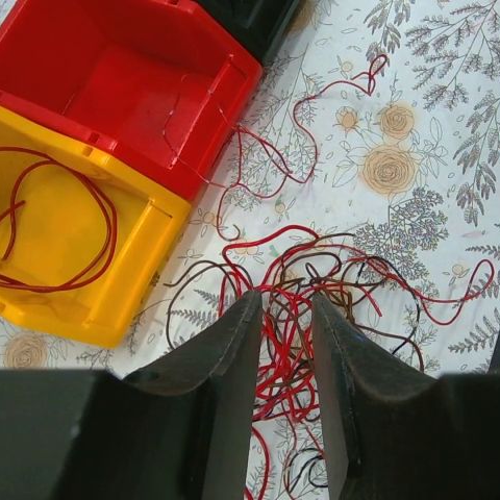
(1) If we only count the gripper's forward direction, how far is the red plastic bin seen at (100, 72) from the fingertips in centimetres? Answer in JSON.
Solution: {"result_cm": 28.3}
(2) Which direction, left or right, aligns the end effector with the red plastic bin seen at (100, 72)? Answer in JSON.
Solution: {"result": "left"}
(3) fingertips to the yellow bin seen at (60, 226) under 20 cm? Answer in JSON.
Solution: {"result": false}
